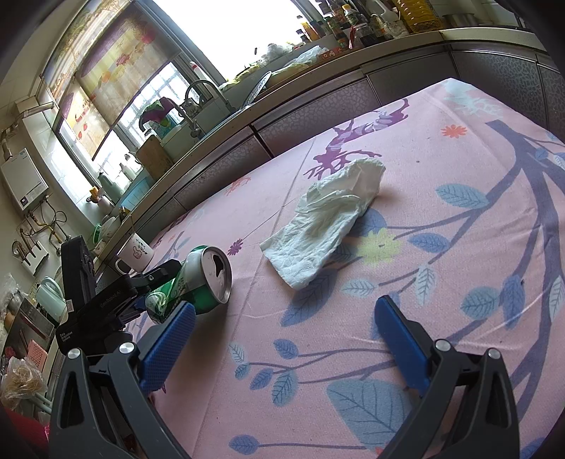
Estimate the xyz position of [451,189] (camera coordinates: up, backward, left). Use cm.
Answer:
(4.1, -12.7, -13.0)

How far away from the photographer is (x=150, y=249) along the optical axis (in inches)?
20.83

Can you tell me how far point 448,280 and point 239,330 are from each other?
156 millimetres

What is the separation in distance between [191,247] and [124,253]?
11.23 inches

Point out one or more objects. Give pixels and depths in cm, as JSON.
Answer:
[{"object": "crumpled white tissue", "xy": [328, 219], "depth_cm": 17.9}]

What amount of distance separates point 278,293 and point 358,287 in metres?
0.07

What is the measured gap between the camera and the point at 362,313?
118 millimetres

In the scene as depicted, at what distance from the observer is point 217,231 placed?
337 mm

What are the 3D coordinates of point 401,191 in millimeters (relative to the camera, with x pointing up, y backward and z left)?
(43, -160, -99)

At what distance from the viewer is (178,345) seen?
0.09 meters

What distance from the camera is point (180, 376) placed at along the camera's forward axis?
0.549 ft

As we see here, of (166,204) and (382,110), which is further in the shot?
(166,204)

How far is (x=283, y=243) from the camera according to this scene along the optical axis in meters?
0.20

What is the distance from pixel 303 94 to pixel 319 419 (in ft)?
2.18

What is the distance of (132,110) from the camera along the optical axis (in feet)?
3.50

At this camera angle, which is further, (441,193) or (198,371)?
(198,371)

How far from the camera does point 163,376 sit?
7.2 cm

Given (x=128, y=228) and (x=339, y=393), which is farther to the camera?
(x=128, y=228)
